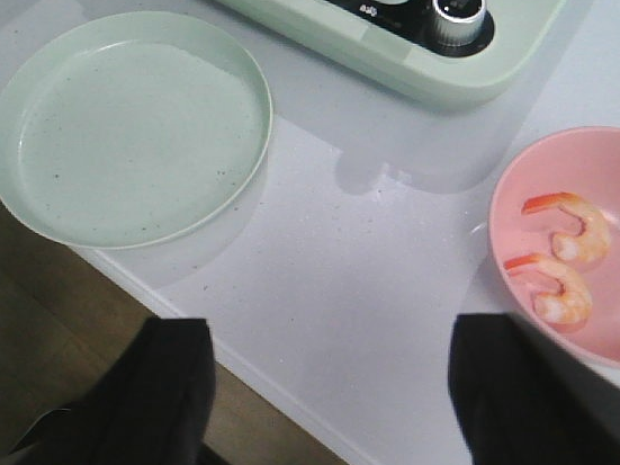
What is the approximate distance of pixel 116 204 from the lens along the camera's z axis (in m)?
0.36

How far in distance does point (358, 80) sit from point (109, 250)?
8.22 inches

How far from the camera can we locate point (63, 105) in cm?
39.6

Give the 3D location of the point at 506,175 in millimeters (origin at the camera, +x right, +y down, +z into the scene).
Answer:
(108, -31, 301)

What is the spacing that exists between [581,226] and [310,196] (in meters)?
0.17

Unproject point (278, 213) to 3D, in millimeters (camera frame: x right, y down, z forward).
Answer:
(-21, -13, 364)

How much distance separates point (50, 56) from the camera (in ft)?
1.30

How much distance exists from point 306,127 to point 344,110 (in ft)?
0.10

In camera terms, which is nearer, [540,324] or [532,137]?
[540,324]

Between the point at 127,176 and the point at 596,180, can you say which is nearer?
the point at 596,180

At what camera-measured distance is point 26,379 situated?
114.0cm

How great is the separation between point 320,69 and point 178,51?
0.349 ft

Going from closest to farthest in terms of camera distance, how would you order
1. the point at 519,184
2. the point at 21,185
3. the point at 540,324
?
the point at 540,324 < the point at 519,184 < the point at 21,185

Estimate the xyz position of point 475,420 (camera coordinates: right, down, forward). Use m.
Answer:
(0.029, 0.032, 0.097)

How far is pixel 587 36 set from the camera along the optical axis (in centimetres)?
41.3

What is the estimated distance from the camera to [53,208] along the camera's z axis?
36.3cm

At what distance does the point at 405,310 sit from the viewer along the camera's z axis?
0.34 metres

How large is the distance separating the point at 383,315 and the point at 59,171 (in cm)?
23.4

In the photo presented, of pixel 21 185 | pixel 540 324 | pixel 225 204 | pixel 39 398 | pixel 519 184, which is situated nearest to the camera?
pixel 540 324

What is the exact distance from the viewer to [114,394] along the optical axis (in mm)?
95

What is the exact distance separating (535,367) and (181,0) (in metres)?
0.43

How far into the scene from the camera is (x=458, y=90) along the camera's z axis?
33.3 cm

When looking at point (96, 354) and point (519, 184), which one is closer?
point (519, 184)
